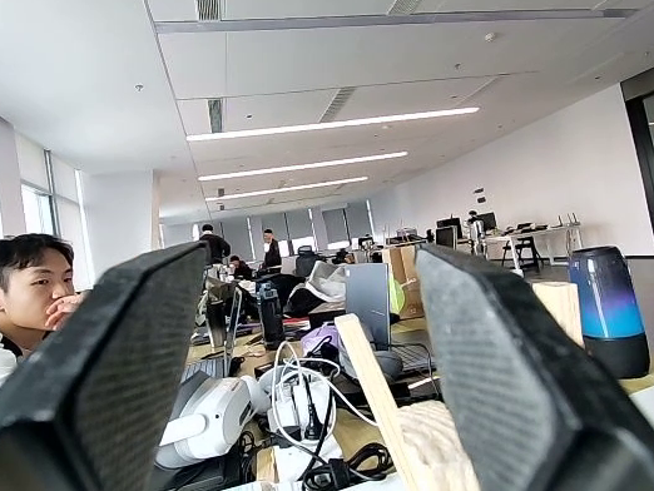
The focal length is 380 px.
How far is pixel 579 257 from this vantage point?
0.69 m

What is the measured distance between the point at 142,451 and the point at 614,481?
0.235 feet

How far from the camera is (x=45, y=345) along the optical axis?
0.186ft

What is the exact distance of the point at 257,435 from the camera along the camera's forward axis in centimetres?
64.2

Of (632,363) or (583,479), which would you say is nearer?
(583,479)

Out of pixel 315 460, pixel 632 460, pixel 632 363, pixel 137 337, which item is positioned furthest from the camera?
pixel 632 363

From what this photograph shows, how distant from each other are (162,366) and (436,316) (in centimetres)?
5.9

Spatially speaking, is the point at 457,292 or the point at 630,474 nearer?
the point at 630,474

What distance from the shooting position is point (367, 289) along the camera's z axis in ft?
3.23

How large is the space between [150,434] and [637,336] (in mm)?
812

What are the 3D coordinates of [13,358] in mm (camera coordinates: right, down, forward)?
(-686, 249, 807)

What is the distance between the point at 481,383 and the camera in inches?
2.66

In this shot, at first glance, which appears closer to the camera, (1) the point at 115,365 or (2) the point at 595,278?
(1) the point at 115,365

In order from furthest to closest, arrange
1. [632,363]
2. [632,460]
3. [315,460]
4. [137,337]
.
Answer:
1. [632,363]
2. [315,460]
3. [137,337]
4. [632,460]

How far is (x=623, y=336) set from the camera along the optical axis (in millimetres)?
657

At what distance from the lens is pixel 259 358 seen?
1188mm

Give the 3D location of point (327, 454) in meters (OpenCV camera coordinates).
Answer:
(0.000, 0.280, 0.512)

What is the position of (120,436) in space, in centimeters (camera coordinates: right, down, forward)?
(-3.4, 3.2, 6.2)

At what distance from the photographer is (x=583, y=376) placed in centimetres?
5.3

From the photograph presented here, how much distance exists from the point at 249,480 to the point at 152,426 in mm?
540

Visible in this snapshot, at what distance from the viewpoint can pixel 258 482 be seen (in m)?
0.46

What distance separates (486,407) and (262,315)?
127.6 cm

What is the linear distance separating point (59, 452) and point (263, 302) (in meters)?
1.27
